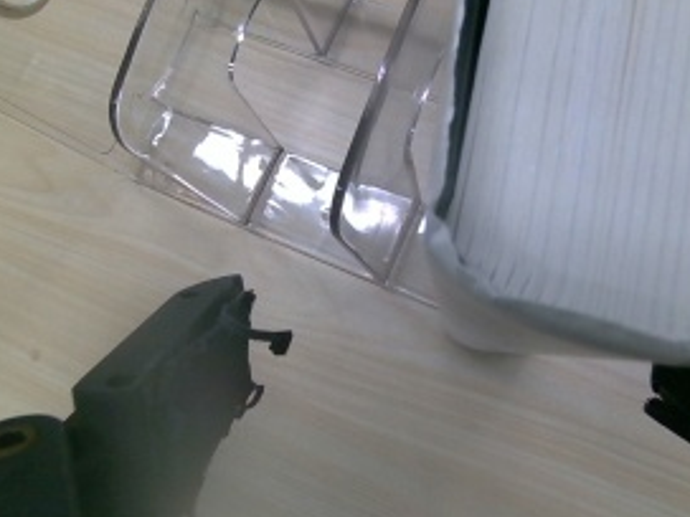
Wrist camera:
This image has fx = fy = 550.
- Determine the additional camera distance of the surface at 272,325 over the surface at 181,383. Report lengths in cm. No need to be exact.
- 21 cm
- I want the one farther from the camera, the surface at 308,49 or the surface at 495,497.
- the surface at 308,49
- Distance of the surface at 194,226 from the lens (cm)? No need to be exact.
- 31 cm
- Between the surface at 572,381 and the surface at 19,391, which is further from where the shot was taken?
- the surface at 19,391
